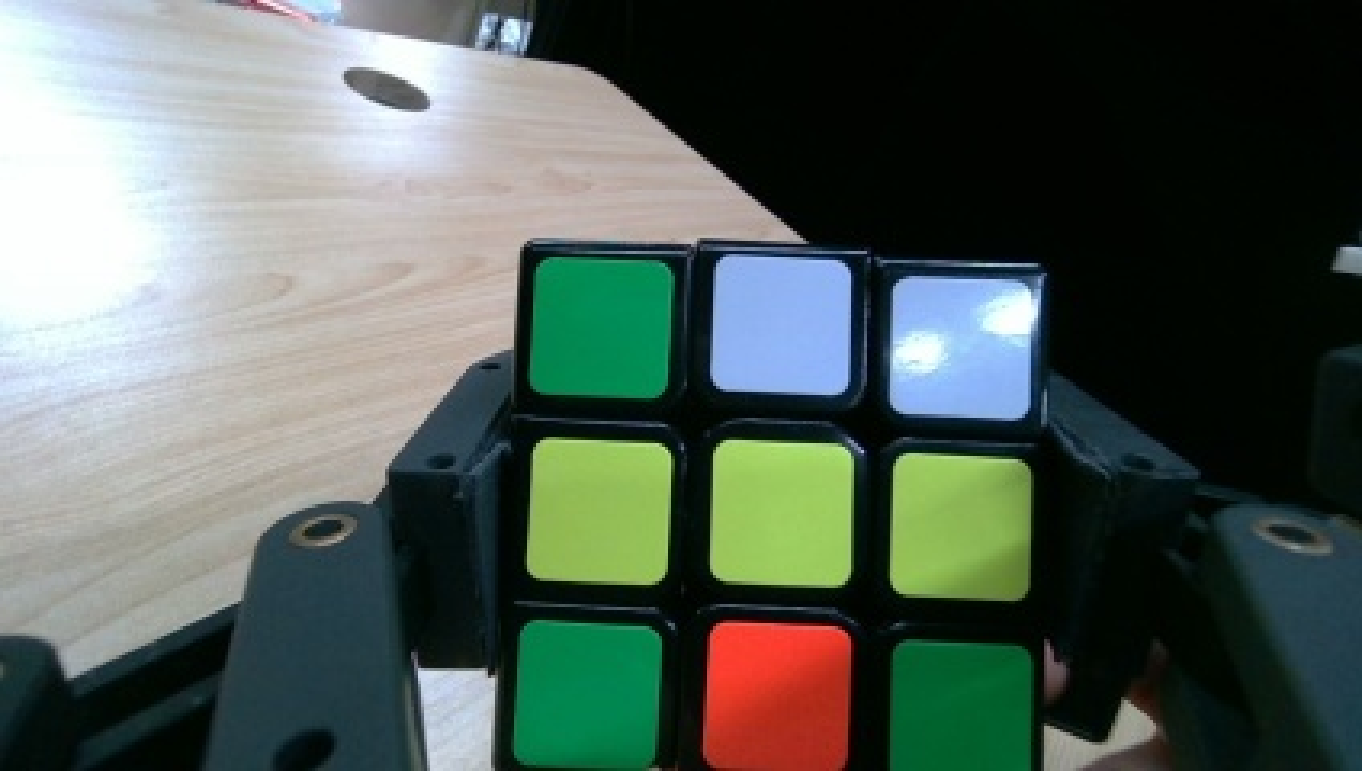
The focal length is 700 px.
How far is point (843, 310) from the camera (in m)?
0.082
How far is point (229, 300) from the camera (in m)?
0.235
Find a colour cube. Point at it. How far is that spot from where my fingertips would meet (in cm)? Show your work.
Where the fingertips would meet: pixel (743, 425), depth ≈ 11.2 cm
Colour cube: pixel (772, 512), depth ≈ 8.0 cm
Forward = object depth - fingertip depth = 8.0 - 11.2 = -3.2 cm
Right of the fingertips ≈ 0.0 cm
Down from the fingertips ≈ 0.8 cm
Straight-line distance = √(forward² + right² + down²) = √((-3.2)² + 0.0² + 0.8²) = 3.3 cm
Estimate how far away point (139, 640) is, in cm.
15.2
